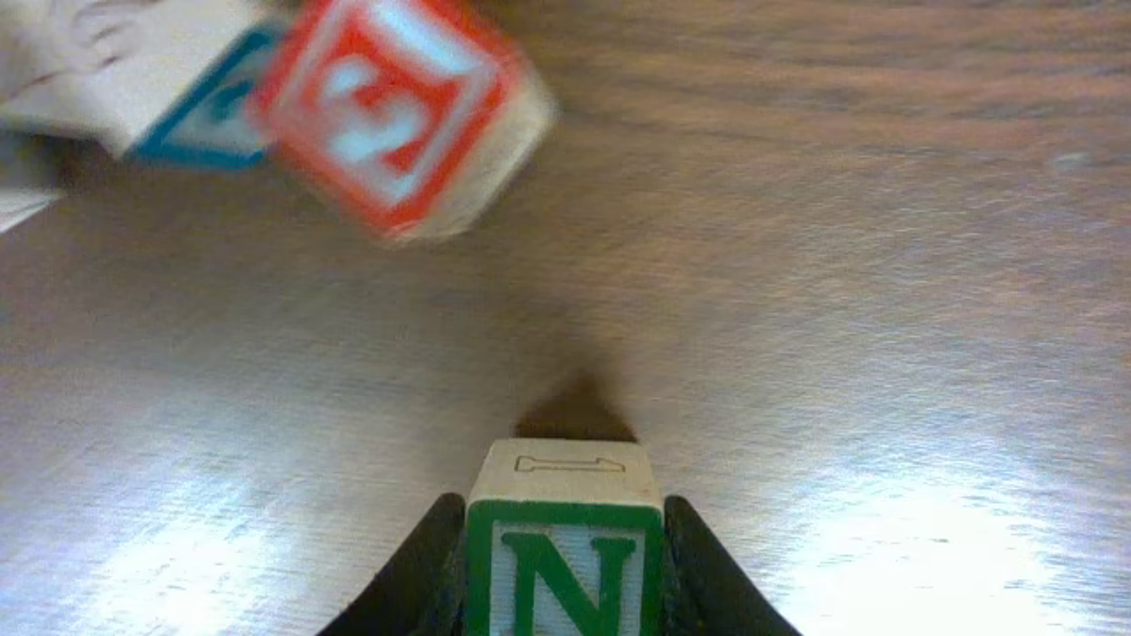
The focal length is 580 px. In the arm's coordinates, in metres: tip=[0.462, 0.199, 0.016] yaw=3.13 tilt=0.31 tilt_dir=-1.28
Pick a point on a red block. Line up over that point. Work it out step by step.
Red block: pixel (402, 106)
Going straight down, the gripper lands at: (559, 526)
Error right in the image ≈ -0.022 m
Error up in the image ≈ 0.065 m
Image right, in the arm's axes = (cos(yaw), sin(yaw)) = (cos(3.13), sin(3.13)) = (-1.000, 0.012)
Image up, in the arm's axes = (-sin(yaw), cos(yaw)) = (-0.012, -1.000)
Move = error right × image right + error up × image up = -0.022 × (-1.000, 0.012) + 0.065 × (-0.012, -1.000) = (0.021, -0.065) m
Target = tip + move = (0.462, 0.199) + (0.021, -0.065) = (0.483, 0.134) m
Length of the move = √(0.021² + (-0.065)²) = 0.068 m
Already lined up (within 0.02 m)? 0.068 ≥ 0.02, so no
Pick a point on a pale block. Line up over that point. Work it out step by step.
Pale block: pixel (568, 506)
Going straight down, the gripper lands at: (559, 526)
Error right in the image ≈ 0.003 m
Error up in the image ≈ 0.011 m
Image right, in the arm's axes = (cos(yaw), sin(yaw)) = (cos(3.13), sin(3.13)) = (-1.000, 0.012)
Image up, in the arm's axes = (-sin(yaw), cos(yaw)) = (-0.012, -1.000)
Move = error right × image right + error up × image up = 0.003 × (-1.000, 0.012) + 0.011 × (-0.012, -1.000) = (-0.003, -0.011) m
Target = tip + move = (0.462, 0.199) + (-0.003, -0.011) = (0.459, 0.188) m
Length of the move = √((-0.003)² + (-0.011)²) = 0.011 m
Already lined up (within 0.02 m)? 0.011 < 0.02, so yes
